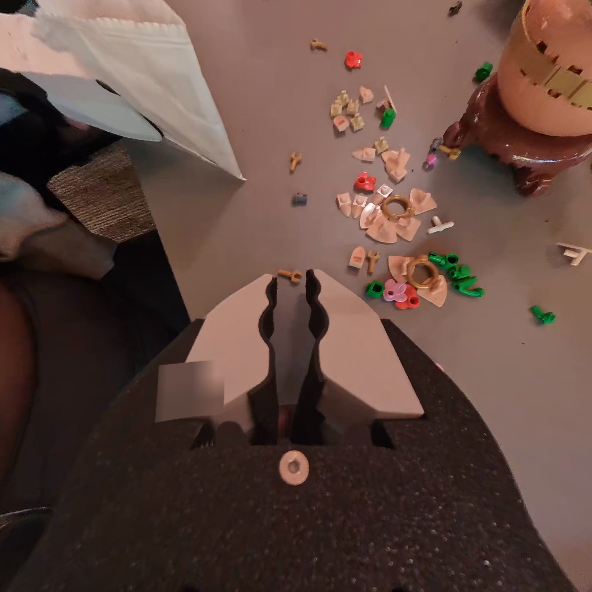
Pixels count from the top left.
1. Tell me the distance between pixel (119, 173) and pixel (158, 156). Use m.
about 1.171 meters
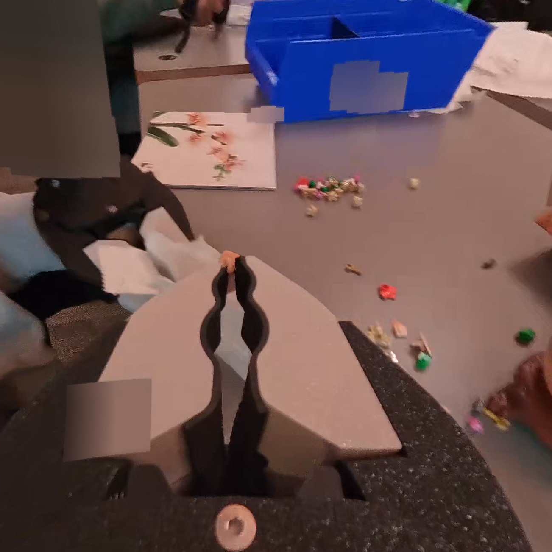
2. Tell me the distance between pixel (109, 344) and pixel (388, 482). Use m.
about 0.067 meters
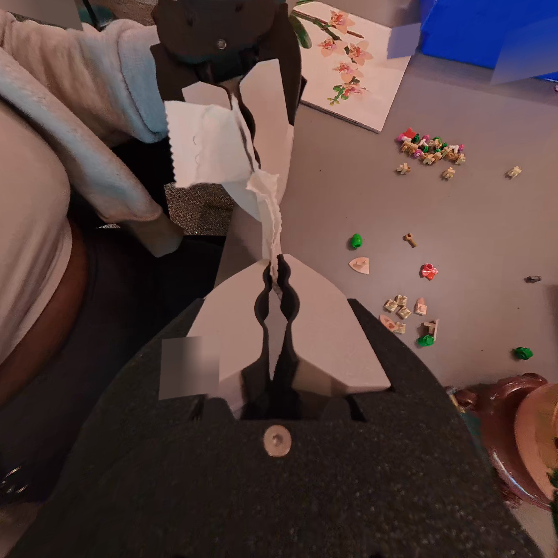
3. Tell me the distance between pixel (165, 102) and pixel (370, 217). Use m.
about 0.193 meters
